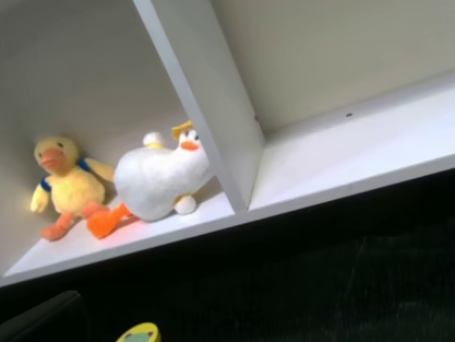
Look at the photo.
<question>Does going left move the gripper away from the white plush duck located at (163, 174)?
(a) Yes
(b) No</question>
<answer>(b) No</answer>
<question>Horizontal position check: is the yellow plush duck located at (73, 185) right or left of the white plush duck located at (163, 174) in the image?
(a) right
(b) left</question>
<answer>(b) left</answer>
